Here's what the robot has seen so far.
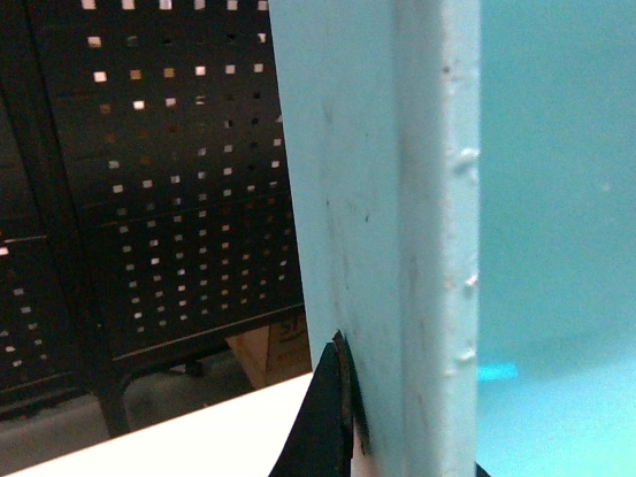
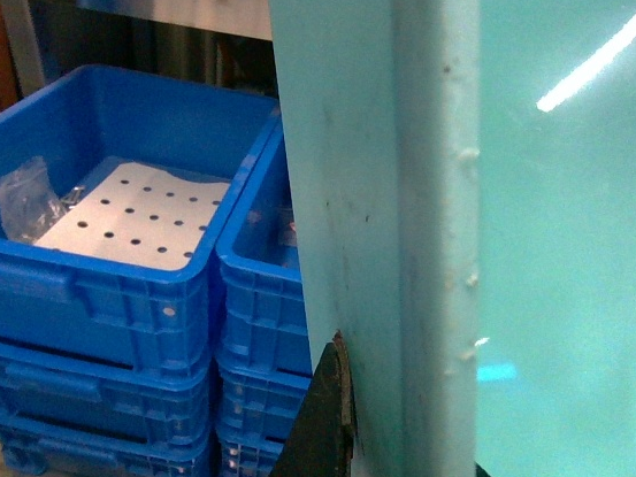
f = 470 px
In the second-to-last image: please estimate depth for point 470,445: 2.4 inches
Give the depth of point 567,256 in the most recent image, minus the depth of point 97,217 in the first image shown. -17.0 inches
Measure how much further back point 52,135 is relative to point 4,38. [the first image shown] 2.9 inches
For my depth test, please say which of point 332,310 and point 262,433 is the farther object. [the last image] Point 262,433
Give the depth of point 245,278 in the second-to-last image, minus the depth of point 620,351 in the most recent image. 23.2 inches
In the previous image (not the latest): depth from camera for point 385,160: 2.5 inches
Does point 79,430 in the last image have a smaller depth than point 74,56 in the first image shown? No
